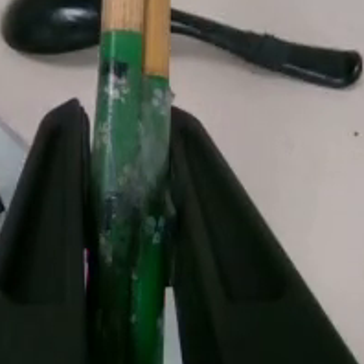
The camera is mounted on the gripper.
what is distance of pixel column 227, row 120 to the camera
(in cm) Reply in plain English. Pixel column 227, row 120 is at a depth of 28.4 centimetres.
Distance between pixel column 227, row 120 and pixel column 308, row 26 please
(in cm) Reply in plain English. The distance from pixel column 227, row 120 to pixel column 308, row 26 is 7.0 centimetres.
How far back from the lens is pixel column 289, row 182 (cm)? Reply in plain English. The distance between the camera and pixel column 289, row 182 comes out to 27.9 centimetres.
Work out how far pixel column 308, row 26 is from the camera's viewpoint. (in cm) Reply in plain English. The picture puts pixel column 308, row 26 at a depth of 30.9 centimetres.
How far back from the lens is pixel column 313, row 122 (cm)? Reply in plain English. The camera sees pixel column 313, row 122 at a depth of 29.1 centimetres.
